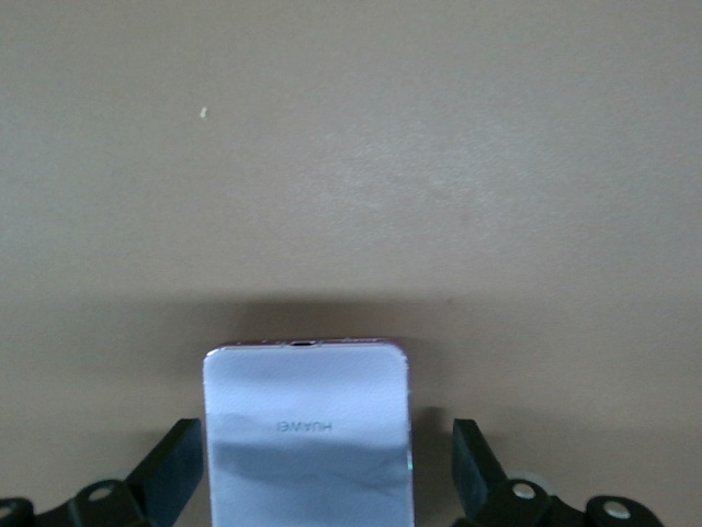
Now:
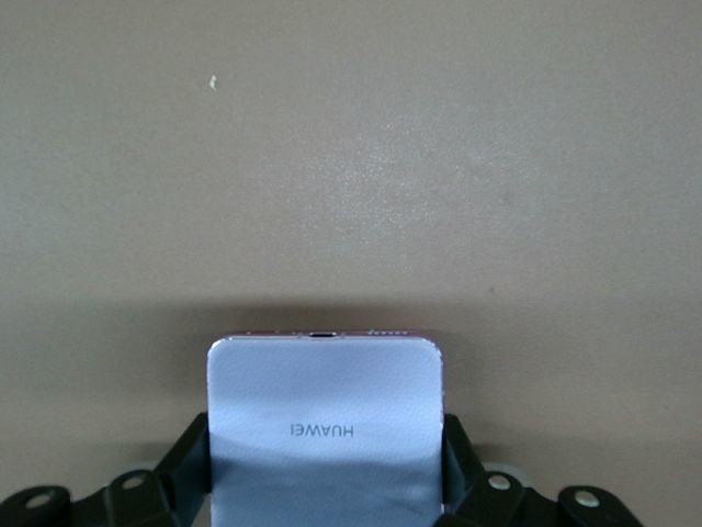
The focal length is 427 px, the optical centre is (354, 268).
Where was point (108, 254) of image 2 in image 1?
[110, 264]
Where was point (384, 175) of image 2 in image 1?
[355, 197]
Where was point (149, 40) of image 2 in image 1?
[147, 73]
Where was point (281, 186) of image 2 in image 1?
[263, 206]
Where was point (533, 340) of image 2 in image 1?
[486, 346]
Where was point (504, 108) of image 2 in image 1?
[463, 138]
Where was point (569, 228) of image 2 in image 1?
[520, 247]
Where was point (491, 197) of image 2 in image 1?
[451, 218]
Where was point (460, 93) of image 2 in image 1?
[424, 125]
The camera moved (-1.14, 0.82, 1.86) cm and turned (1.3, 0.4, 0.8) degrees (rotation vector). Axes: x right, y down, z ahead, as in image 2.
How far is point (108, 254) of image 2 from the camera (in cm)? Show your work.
In image 1: (110, 264)
Lens distortion: small
Without the rotation = (110, 264) rotated by (-1.3, -0.4, -0.8) degrees = (106, 277)
Disparity in y = 277 - 254 = 23 px
Pixels from centre = 277 - 268 = 9 px
Depth = (focal length * move down - pixels from centre * move ahead) / disparity = (427 * 0.82 - 9 * 1.86) / 23 = (350.14 - 16.74) / 23 = 333.4 / 23 = 14.5 cm
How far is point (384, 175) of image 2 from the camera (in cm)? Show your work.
In image 1: (355, 197)
Lens distortion: small
Without the rotation = (355, 197) rotated by (-1.3, -0.4, -0.8) degrees = (351, 207)
Disparity in x = 351 - 384 = -33 px
Pixels from centre = 351 - 354 = -3 px
Depth = (focal length * move right - pixels from centre * move ahead) / disparity = (427 * (-1.14) - (-3) * 1.86) / (-33) = (-486.78 - (-5.58)) / (-33) = -481.2 / (-33) = 14.6 cm
